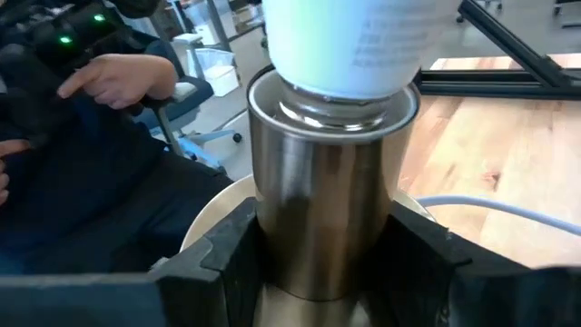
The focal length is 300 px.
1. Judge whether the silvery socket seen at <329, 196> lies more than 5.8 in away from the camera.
no
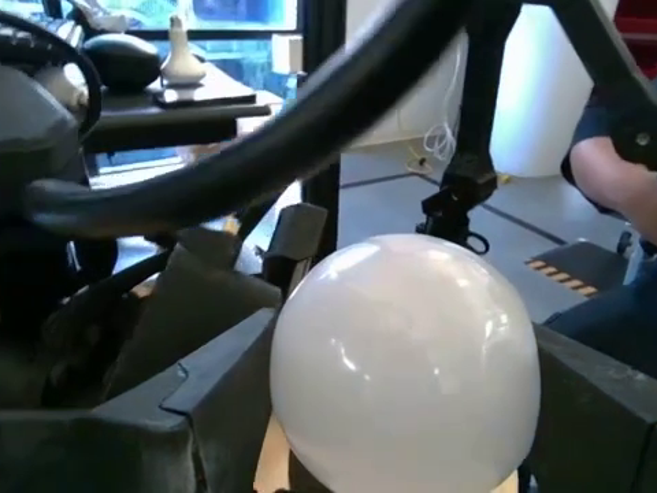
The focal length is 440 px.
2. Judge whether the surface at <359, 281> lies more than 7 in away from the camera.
no
